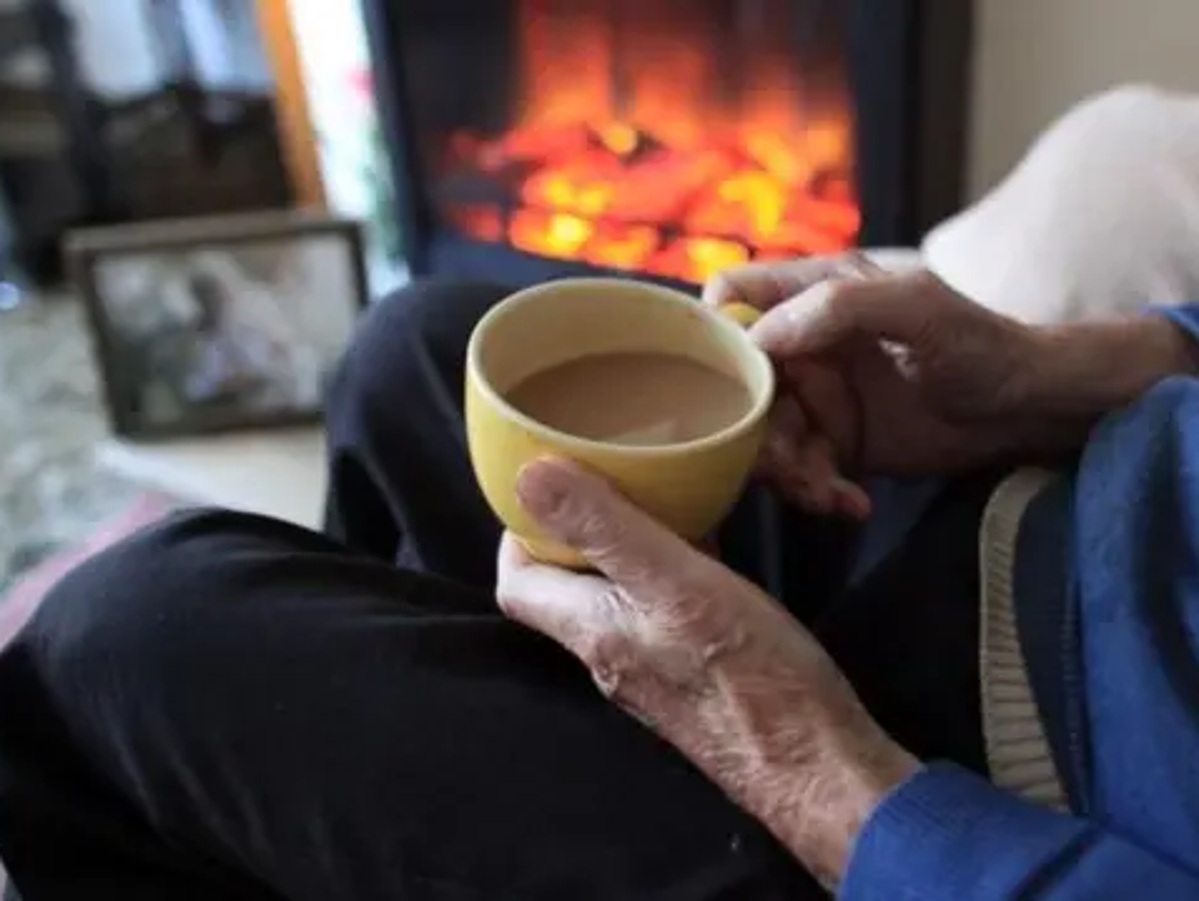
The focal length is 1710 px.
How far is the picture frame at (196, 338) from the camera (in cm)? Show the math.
Endpoints: (68, 272), (364, 272)
True span: about 29.8 cm
Apparent span = 364 - 68 = 296 px
Distance = focal length * true span / apparent span = 1710 * 29.8 / 296 = 172.2 cm
